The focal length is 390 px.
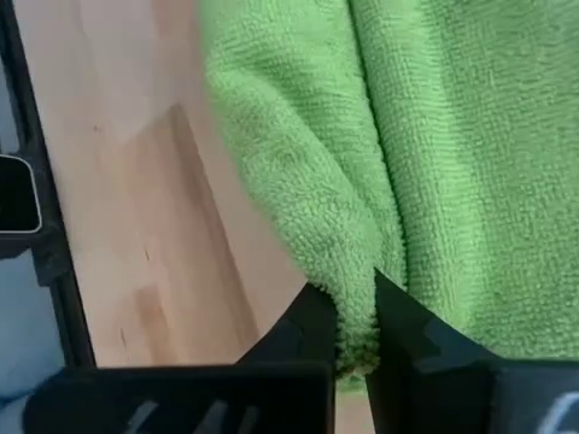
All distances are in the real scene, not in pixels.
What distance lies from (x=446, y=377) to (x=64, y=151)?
218mm

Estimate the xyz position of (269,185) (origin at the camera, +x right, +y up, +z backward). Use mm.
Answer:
(-5, 9, -104)

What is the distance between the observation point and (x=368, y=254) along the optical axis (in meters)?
0.095

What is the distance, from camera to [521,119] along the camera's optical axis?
0.354 ft

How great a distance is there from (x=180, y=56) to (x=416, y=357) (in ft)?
0.539

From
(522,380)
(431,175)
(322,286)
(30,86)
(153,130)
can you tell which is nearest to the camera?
(522,380)

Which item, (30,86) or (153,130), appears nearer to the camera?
(153,130)

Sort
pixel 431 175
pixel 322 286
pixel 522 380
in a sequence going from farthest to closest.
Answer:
pixel 431 175 > pixel 322 286 > pixel 522 380

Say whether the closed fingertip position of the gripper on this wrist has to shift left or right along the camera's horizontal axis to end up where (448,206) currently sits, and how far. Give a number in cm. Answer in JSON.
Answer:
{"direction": "right", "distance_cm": 3.0}

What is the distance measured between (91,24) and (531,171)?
21.7cm

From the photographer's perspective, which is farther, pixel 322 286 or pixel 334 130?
pixel 334 130

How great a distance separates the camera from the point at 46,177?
20.5 cm

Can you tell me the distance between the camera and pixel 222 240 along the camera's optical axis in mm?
156

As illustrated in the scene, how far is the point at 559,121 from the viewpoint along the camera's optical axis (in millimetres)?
103

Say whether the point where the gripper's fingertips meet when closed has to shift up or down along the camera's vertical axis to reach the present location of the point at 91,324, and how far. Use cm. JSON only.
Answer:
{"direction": "down", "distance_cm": 3.2}

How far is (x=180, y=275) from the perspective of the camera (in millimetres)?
165

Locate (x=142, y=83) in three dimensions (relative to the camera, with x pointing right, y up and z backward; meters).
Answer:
(-0.068, 0.063, -0.185)

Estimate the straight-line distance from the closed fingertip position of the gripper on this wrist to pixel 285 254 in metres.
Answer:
0.038

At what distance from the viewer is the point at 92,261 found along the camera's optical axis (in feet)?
0.626

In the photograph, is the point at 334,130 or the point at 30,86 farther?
the point at 30,86

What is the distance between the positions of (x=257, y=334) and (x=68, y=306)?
0.109m

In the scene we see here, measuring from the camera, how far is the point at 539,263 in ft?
0.333

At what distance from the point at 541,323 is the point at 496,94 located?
0.066 meters

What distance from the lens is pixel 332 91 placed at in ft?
0.369

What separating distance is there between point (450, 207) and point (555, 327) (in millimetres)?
41

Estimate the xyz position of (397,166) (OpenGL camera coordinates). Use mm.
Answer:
(32, 15, -114)

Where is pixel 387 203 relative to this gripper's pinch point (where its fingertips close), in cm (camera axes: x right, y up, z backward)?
(1.3, 2.3, -0.2)
